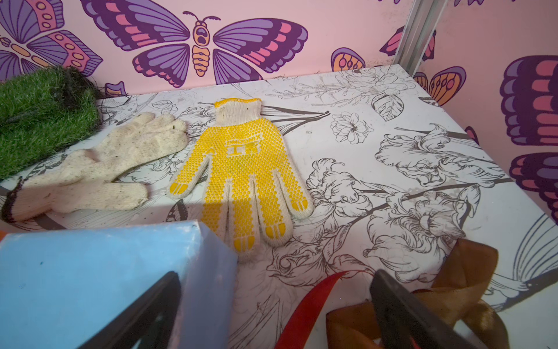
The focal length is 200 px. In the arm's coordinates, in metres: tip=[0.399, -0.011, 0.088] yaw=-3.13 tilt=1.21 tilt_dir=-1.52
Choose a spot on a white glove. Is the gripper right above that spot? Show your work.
White glove: at (99, 169)
Spot straight below the gripper: (283, 314)
Offset right in the image ≈ -0.236 m
Offset up in the image ≈ 0.146 m
Image right, in the arm's axes = (cos(yaw), sin(yaw)) = (cos(-3.13), sin(-3.13)) = (-1.000, -0.012)
Image up, in the arm's axes = (-sin(yaw), cos(yaw)) = (0.012, -1.000)
Move = offset right × image right + offset up × image up = -0.236 × (-1.000, -0.012) + 0.146 × (0.012, -1.000) = (0.238, -0.143) m
Goal = tip + move = (0.399, -0.011) + (0.238, -0.143) = (0.637, -0.154) m
Length of the move = √(0.238² + (-0.143)²) = 0.278 m
Lined up (within 0.02 m)? 0.278 ≥ 0.02, so no
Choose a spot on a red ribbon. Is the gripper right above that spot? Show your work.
Red ribbon: at (308, 308)
Spot straight below the gripper: (283, 314)
Offset right in the image ≈ 0.019 m
Offset up in the image ≈ 0.002 m
Image right, in the arm's axes = (cos(yaw), sin(yaw)) = (cos(-3.13), sin(-3.13)) = (-1.000, -0.012)
Image up, in the arm's axes = (-sin(yaw), cos(yaw)) = (0.012, -1.000)
Move = offset right × image right + offset up × image up = 0.019 × (-1.000, -0.012) + 0.002 × (0.012, -1.000) = (-0.019, -0.002) m
Goal = tip + move = (0.399, -0.011) + (-0.019, -0.002) = (0.380, -0.013) m
Length of the move = √((-0.019)² + (-0.002)²) = 0.019 m
Lined up (within 0.02 m)? 0.019 < 0.02, so yes
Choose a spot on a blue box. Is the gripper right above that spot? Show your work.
Blue box: at (91, 271)
Spot straight below the gripper: (283, 314)
Offset right in the image ≈ -0.100 m
Offset up in the image ≈ 0.006 m
Image right, in the arm's axes = (cos(yaw), sin(yaw)) = (cos(-3.13), sin(-3.13)) = (-1.000, -0.012)
Image up, in the arm's axes = (-sin(yaw), cos(yaw)) = (0.012, -1.000)
Move = offset right × image right + offset up × image up = -0.100 × (-1.000, -0.012) + 0.006 × (0.012, -1.000) = (0.100, -0.005) m
Goal = tip + move = (0.399, -0.011) + (0.100, -0.005) = (0.499, -0.016) m
Length of the move = √(0.100² + (-0.005)²) = 0.100 m
Lined up (within 0.02 m)? 0.100 ≥ 0.02, so no
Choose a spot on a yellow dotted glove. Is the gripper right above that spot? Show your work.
Yellow dotted glove: at (244, 175)
Spot straight below the gripper: (283, 314)
Offset right in the image ≈ -0.044 m
Offset up in the image ≈ 0.127 m
Image right, in the arm's axes = (cos(yaw), sin(yaw)) = (cos(-3.13), sin(-3.13)) = (-1.000, -0.012)
Image up, in the arm's axes = (-sin(yaw), cos(yaw)) = (0.012, -1.000)
Move = offset right × image right + offset up × image up = -0.044 × (-1.000, -0.012) + 0.127 × (0.012, -1.000) = (0.046, -0.126) m
Goal = tip + move = (0.399, -0.011) + (0.046, -0.126) = (0.445, -0.137) m
Length of the move = √(0.046² + (-0.126)²) = 0.134 m
Lined up (within 0.02 m)? 0.134 ≥ 0.02, so no
